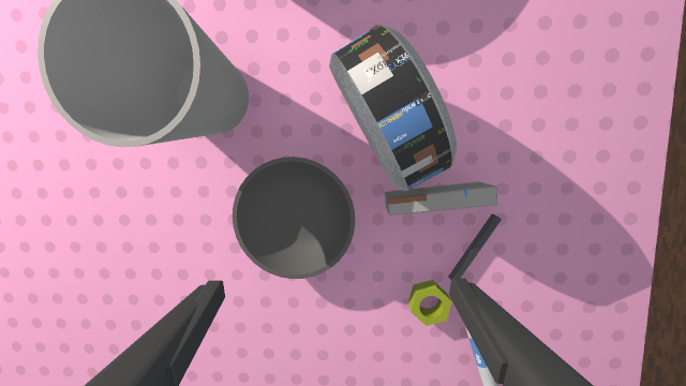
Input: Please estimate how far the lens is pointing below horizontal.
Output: 82°
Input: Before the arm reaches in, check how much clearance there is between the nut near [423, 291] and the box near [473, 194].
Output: 2 inches
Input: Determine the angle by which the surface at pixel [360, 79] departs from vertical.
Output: 67°
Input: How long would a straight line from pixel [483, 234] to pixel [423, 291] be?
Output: 2 inches
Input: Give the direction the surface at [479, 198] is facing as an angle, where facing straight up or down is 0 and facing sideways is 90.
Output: 0°
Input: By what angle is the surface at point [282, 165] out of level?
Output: 61°
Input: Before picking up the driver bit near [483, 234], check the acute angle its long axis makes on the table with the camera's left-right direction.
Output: 59°
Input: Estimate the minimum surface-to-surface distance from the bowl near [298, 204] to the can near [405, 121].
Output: 1 inch
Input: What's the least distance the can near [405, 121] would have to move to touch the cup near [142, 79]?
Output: 2 inches
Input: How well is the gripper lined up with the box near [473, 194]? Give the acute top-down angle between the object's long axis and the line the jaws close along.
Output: 7°
